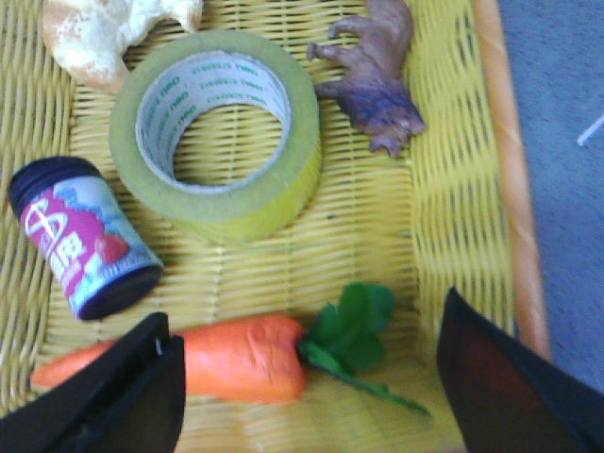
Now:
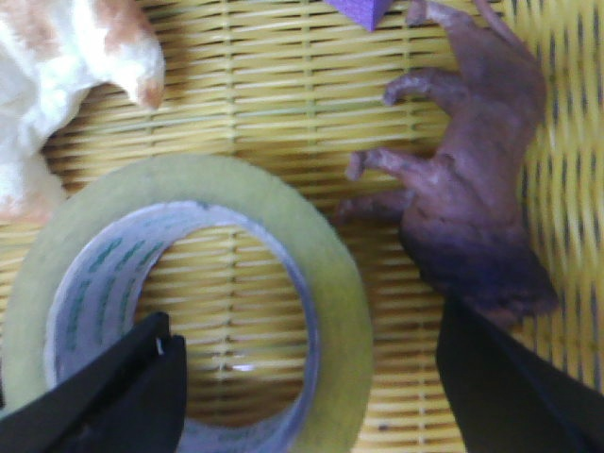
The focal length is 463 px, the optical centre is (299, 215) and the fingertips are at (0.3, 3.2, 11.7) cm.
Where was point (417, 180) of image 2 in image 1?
[344, 58]
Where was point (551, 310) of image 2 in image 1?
[422, 132]
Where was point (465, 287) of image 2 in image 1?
[371, 112]
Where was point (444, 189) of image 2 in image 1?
[359, 60]
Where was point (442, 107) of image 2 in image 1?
[359, 34]
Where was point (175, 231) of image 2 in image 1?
[204, 97]
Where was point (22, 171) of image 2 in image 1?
[115, 57]
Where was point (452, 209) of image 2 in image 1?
[363, 69]
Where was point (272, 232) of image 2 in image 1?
[265, 63]
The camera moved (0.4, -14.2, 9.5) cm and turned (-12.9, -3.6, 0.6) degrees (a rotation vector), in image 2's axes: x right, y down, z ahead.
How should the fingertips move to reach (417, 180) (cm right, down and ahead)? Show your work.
In image 1: (344, 58)
Lens distortion: small
With the camera's turn undone = (344, 58) rotated by (12.9, 3.6, -0.6) degrees = (378, -73)
Parallax in y = -73 − 180 = -253 px
Pixels from centre = -73 − 215 = -288 px
Depth = (focal length × move down − pixels from centre × move ahead) / parallax = (463 × (-14.2) − (-288) × 9.5) / (-253) = (-6574.6 − (-2736)) / (-253) = -3838.6 / (-253) = 15.2 cm
Right of the camera = (x − centre x) × depth / focal length = (417 − 299) × 15.2 / 463 = 3.9 cm
Down from the camera = (y − centre y) × depth / focal length = (180 − 215) × 15.2 / 463 = -1.1 cm
Offset = (right, down, depth) − fingertips = (3.9, -1.1, 15.2) − (0.3, 3.2, 11.7) = (3.6, -4.3, 3.5) cm
Between the fingers? no
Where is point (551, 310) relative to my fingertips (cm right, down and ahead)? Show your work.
In image 1: (422, 132)
Lens distortion: small
With the camera's turn undone = (422, 132) rotated by (12.9, 3.6, -0.6) degrees = (462, 13)
Parallax in y = 13 − 310 = -297 px
Pixels from centre = 13 − 215 = -202 px
Depth = (focal length × move down − pixels from centre × move ahead) / parallax = (463 × (-14.2) − (-202) × 9.5) / (-297) = (-6574.6 − (-1919)) / (-297) = -4655.6 / (-297) = 15.7 cm
Right of the camera = (x − centre x) × depth / focal length = (551 − 299) × 15.7 / 463 = 8.5 cm
Down from the camera = (y − centre y) × depth / focal length = (310 − 215) × 15.7 / 463 = 3.2 cm
Offset = (right, down, depth) − fingertips = (8.5, 3.2, 15.7) − (0.3, 3.2, 11.7) = (8.2, 0.0, 4.0) cm
Between the fingers? no
